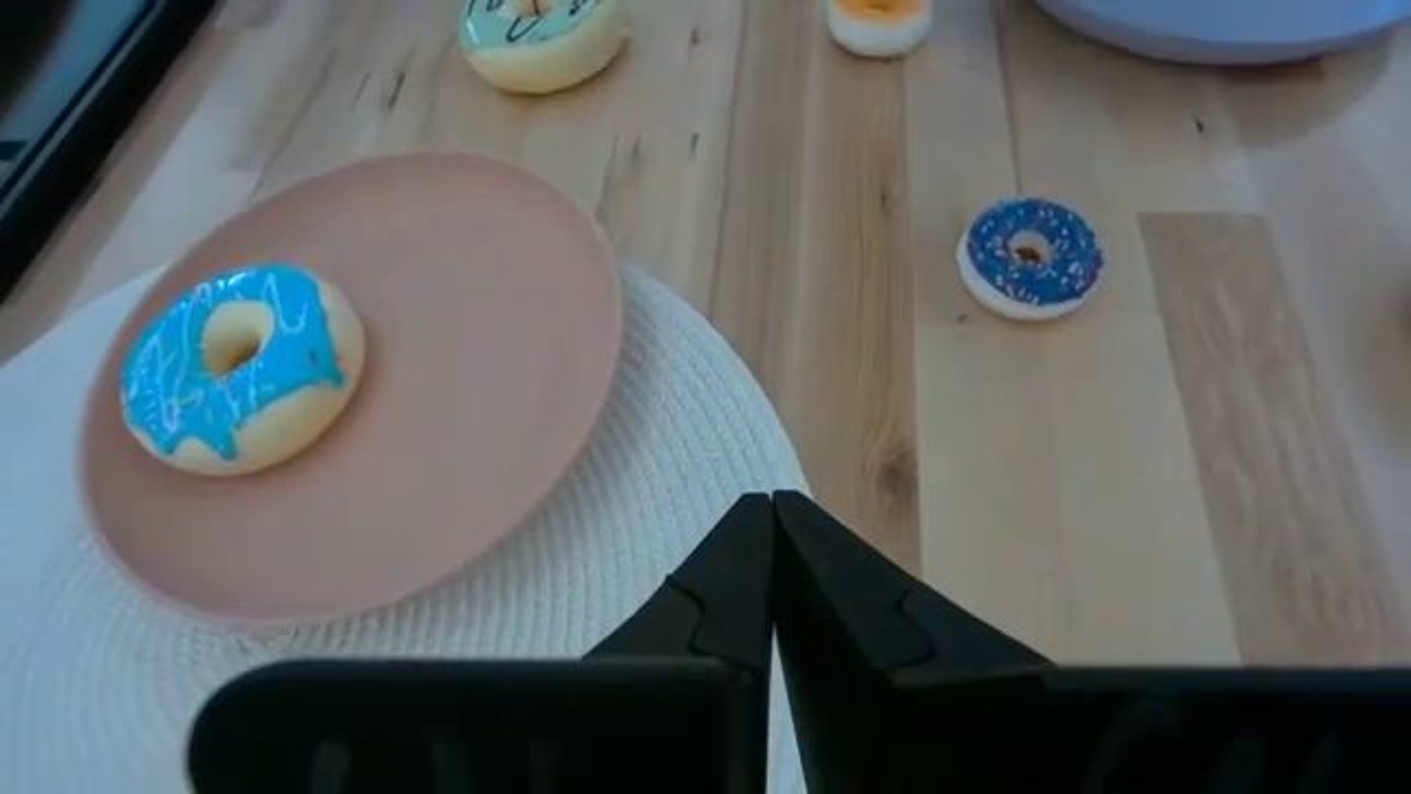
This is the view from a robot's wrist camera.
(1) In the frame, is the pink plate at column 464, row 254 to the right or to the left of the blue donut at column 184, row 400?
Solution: right
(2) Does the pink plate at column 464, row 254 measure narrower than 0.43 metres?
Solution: yes
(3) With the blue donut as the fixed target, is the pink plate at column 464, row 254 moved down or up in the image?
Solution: down
